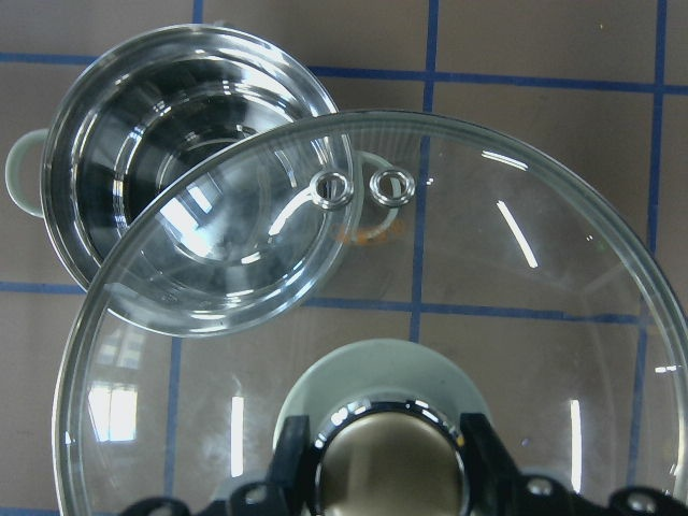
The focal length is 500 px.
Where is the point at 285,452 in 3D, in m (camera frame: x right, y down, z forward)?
(-0.017, 0.052, 0.130)

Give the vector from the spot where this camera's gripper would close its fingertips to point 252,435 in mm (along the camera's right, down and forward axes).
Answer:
(-57, 26, 76)

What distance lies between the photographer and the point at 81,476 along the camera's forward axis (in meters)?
0.195

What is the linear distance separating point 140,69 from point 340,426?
1.180ft

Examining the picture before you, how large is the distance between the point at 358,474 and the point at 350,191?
0.421 feet

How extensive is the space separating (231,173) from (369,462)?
12.7cm

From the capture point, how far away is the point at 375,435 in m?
0.131

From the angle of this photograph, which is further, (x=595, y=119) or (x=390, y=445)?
(x=595, y=119)

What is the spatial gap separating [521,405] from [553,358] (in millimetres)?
52

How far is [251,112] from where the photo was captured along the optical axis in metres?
0.452

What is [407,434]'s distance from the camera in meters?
0.131

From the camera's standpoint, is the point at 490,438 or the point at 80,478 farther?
the point at 80,478

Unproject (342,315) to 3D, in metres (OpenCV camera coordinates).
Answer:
(-0.007, 0.049, 0.397)

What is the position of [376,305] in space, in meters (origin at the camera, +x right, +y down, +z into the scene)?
(0.024, 0.047, 0.460)

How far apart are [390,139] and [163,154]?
32.1 centimetres

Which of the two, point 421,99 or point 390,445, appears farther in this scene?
point 421,99

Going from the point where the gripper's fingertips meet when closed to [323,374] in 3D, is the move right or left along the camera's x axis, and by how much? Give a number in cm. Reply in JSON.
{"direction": "left", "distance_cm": 2.0}

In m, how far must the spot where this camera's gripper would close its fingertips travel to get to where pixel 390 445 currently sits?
0.031

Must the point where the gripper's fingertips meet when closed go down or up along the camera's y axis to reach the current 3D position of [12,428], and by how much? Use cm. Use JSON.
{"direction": "down", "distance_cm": 12.1}

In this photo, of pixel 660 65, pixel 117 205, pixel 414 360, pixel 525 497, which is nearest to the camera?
pixel 525 497

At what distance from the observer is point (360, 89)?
50.5 centimetres

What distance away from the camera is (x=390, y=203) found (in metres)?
0.230

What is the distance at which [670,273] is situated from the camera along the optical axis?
50.7cm

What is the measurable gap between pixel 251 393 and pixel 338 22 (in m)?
0.404

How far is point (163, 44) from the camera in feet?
1.249

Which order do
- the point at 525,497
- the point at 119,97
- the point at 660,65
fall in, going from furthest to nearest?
the point at 660,65 > the point at 119,97 > the point at 525,497

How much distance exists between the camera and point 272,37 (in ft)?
1.656
